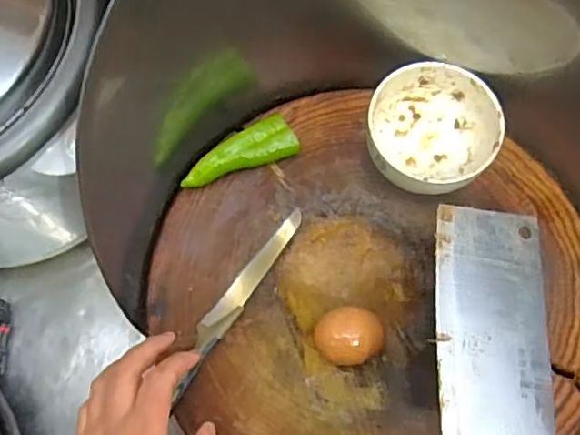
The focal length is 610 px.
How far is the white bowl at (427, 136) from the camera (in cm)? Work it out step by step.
Opposite edges: (367, 127), (505, 127)
Physical size: about 11.6 cm
Size in the image = 505 - 367 = 138 px
Distance from the camera = focal length * physical size / size in the image = 610 * 11.6 / 138 = 51.3 cm
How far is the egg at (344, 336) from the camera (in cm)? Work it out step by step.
Opposite edges: (313, 336), (384, 336)
Physical size: about 5.5 cm
Size in the image = 384 - 313 = 71 px
Distance from the camera = focal length * physical size / size in the image = 610 * 5.5 / 71 = 47.3 cm
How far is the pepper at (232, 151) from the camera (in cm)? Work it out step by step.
Opposite edges: (180, 183), (299, 141)
Physical size: about 10.8 cm
Size in the image = sqrt((299 - 180)^2 + (183 - 141)^2) = 126 px
Distance from the camera = focal length * physical size / size in the image = 610 * 10.8 / 126 = 52.3 cm
